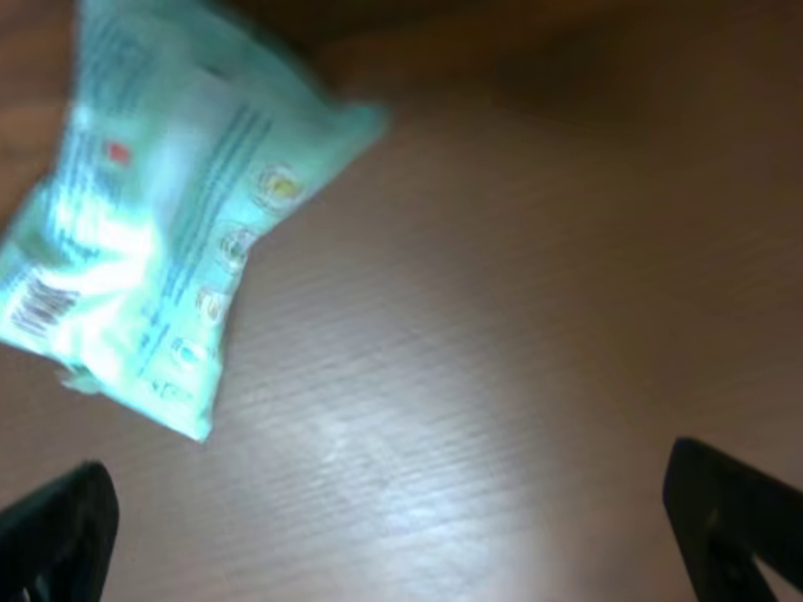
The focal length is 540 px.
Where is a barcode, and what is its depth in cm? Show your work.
Position in the image: (49, 301)
Edges: (22, 298), (63, 317)
Size in pixels = √((63 - 22)² + (317 - 298)²) = 45 px
Actual size ≈ 1.3 cm
Depth = focal length × actual size / size in pixels = 540 × 1.3 / 45 = 15.6 cm
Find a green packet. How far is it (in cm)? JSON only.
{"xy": [208, 139], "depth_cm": 13.3}
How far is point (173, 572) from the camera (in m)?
0.214
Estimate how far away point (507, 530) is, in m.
0.221
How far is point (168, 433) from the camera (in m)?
0.197
